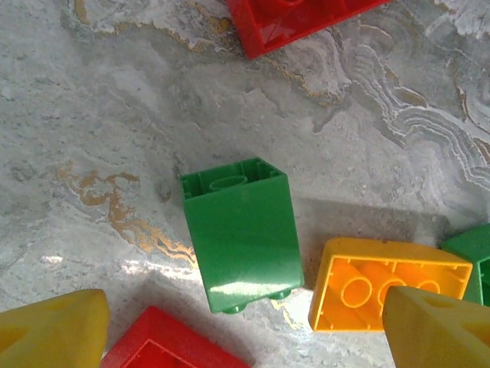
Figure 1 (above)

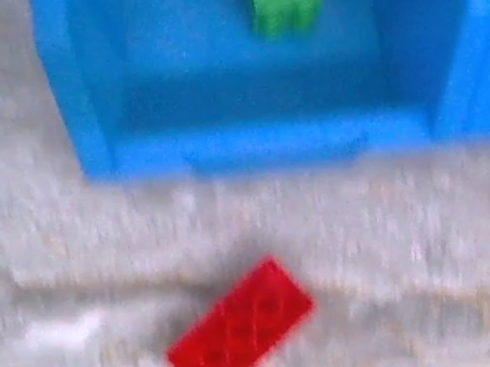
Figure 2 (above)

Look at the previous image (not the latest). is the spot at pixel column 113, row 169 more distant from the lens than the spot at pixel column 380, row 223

No.

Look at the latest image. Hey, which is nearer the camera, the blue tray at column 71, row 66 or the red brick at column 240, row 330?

The blue tray.

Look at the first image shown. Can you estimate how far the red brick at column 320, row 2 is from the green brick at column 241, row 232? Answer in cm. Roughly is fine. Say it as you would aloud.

Seven centimetres.

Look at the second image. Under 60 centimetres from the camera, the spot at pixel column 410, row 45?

Yes.

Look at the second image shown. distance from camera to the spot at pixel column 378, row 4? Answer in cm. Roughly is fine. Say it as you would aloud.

Thirty-two centimetres.

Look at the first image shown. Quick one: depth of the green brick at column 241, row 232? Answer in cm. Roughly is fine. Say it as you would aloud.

Ten centimetres.

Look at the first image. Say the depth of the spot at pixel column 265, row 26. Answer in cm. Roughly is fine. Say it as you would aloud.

Eleven centimetres.

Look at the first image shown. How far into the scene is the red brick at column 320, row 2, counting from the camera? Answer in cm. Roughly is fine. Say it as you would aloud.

Ten centimetres.

